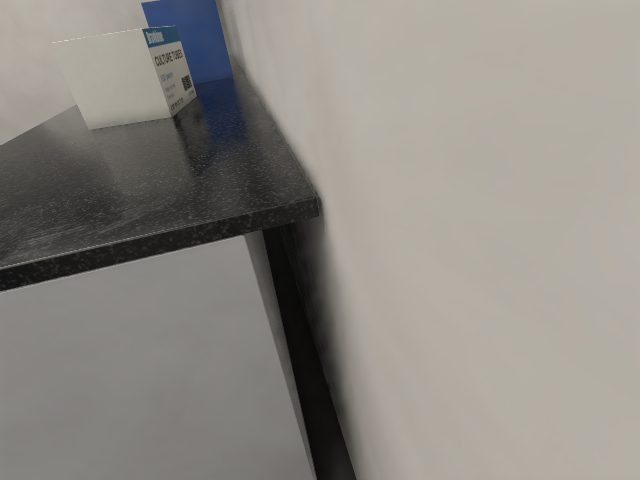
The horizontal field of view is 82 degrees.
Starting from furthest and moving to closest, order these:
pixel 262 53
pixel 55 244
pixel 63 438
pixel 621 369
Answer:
pixel 262 53
pixel 63 438
pixel 55 244
pixel 621 369

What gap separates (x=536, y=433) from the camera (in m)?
0.132

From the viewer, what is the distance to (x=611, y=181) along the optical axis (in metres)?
0.081

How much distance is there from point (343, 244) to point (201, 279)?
0.677ft

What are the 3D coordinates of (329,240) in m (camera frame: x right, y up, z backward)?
(0.013, -0.001, -0.481)

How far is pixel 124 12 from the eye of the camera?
292.4cm

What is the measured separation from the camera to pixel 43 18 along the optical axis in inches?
111.22

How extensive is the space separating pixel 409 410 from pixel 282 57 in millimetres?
455

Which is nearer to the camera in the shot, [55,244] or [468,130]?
[468,130]

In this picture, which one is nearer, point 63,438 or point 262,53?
point 63,438

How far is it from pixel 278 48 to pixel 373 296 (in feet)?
1.278

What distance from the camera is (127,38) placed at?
0.928 meters

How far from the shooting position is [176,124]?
0.944m

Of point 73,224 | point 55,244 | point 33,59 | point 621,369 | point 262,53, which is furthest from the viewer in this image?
point 33,59

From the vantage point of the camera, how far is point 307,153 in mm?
487

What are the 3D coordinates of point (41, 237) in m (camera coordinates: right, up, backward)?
(-0.357, 0.003, -0.468)

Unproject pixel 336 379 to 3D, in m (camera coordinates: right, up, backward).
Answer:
(0.039, -0.334, -0.873)

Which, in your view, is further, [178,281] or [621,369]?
[178,281]

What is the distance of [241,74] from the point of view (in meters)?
1.686

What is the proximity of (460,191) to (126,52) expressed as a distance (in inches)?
42.52

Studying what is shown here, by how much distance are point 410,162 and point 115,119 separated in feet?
3.581

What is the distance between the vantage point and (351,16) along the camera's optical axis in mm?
211

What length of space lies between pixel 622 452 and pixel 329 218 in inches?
14.24
